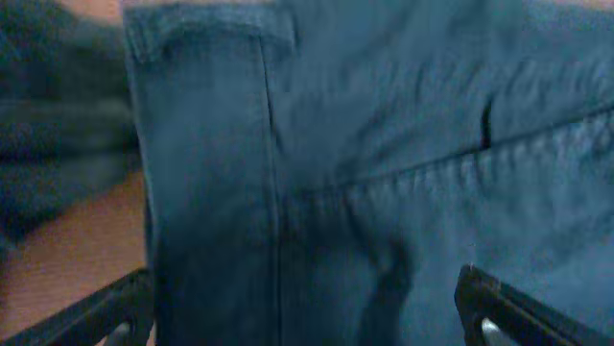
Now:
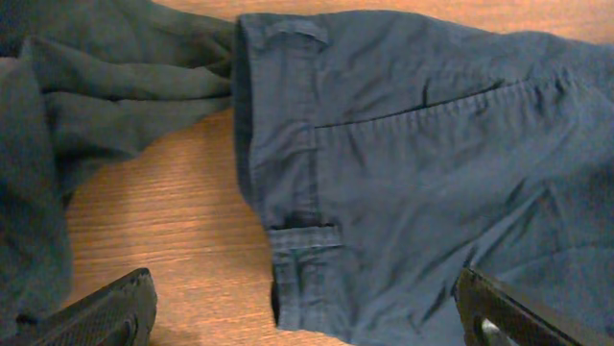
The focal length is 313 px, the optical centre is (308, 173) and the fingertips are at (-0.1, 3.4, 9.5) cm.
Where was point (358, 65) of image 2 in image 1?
[356, 80]
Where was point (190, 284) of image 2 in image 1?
out of view
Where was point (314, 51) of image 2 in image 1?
[267, 59]
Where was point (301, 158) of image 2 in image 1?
[255, 257]
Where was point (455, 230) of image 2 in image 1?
out of view
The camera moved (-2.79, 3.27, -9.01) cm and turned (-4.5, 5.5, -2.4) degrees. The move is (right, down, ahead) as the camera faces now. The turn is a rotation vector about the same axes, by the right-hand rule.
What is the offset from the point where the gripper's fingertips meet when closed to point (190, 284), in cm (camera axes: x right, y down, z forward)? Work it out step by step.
Match in image 1: out of view, so can't triangulate
Depth by eye ≈ 21.9 cm
Right of the camera = (x - centre x) · depth / focal length = (190 - 308) · 21.9 / 313 = -8.3 cm
Down from the camera = (y - centre y) · depth / focal length = (284 - 173) · 21.9 / 313 = 7.8 cm
From the fingertips = (right, down, depth) - fingertips = (-8.3, 7.8, 21.9) - (-0.1, 3.4, 9.5) = (-8.2, 4.4, 12.4) cm
Would closing now pinch that exact spot? no
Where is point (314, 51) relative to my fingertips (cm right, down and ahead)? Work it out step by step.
Match in image 1: (267, 59)
Lens distortion: small
Corrected for the turn = (267, 59) rotated by (4.5, -5.5, 2.4) degrees = (240, 26)
Disparity in x = 240 - 314 = -74 px
Pixels from centre = 240 - 308 = -68 px
Depth = (focal length · move right - pixels from centre · move ahead) / disparity = (313 · (-2.79) - (-68) · (-9.01)) / (-74) = (-873.27 - 612.68) / (-74) = -1485.95 / (-74) = 20.1 cm
Right of the camera = (x - centre x) · depth / focal length = (314 - 308) · 20.1 / 313 = 0.4 cm
Down from the camera = (y - centre y) · depth / focal length = (51 - 173) · 20.1 / 313 = -7.8 cm
From the fingertips = (right, down, depth) - fingertips = (0.4, -7.8, 20.1) - (-0.1, 3.4, 9.5) = (0.5, -11.2, 10.6) cm
Would closing now pinch that exact spot? no
